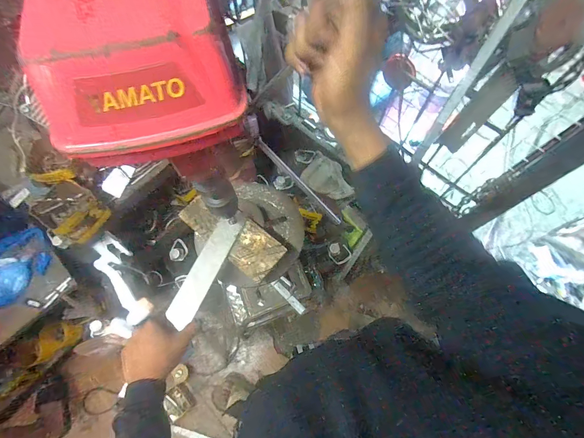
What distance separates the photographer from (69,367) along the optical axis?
1325 mm

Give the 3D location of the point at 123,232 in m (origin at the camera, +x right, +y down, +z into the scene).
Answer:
(-0.601, 0.050, 1.064)

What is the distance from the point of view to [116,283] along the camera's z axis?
0.859 meters

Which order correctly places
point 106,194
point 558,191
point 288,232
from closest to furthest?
point 288,232 < point 106,194 < point 558,191

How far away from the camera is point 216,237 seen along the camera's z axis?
1.975 feet

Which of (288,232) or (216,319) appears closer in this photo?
(288,232)

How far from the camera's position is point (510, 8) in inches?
20.87

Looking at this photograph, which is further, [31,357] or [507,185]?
[31,357]

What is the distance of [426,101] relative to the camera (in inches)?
36.21

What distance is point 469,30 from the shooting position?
1.778ft

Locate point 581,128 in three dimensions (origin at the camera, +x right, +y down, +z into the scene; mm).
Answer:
(684, -215, 705)

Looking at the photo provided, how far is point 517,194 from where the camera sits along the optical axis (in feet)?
3.063

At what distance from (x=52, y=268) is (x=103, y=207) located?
0.509 meters

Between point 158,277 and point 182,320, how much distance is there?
2.317ft

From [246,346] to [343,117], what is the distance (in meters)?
1.352

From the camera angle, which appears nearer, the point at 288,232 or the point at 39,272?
the point at 288,232

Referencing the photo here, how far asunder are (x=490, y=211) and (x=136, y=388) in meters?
1.130

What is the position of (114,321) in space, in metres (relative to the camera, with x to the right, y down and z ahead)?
(-0.499, 0.287, 0.837)

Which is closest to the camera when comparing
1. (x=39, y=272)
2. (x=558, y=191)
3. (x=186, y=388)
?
(x=39, y=272)

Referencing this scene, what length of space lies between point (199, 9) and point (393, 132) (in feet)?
3.227

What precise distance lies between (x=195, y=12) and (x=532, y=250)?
2094mm

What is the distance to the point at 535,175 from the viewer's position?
0.863 metres

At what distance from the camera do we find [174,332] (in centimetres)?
51.3
